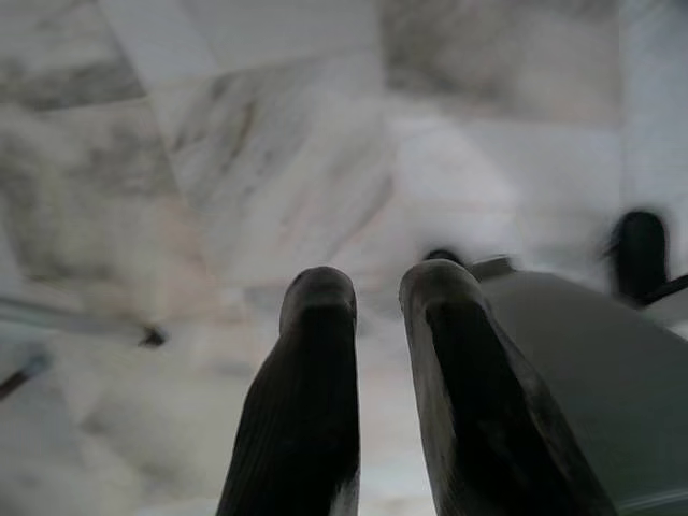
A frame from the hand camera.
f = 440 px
Of the two, the spot at pixel (18, 123) and the spot at pixel (323, 244), the one nearest the camera is the spot at pixel (323, 244).
Of the two, the spot at pixel (614, 239) and the spot at pixel (44, 156), the one nearest the camera is the spot at pixel (614, 239).
Of the two, the spot at pixel (598, 225) and the spot at pixel (429, 267), the one nearest the camera is the spot at pixel (429, 267).
In this image, the depth of the spot at pixel (654, 176) is roughly 57 centimeters.
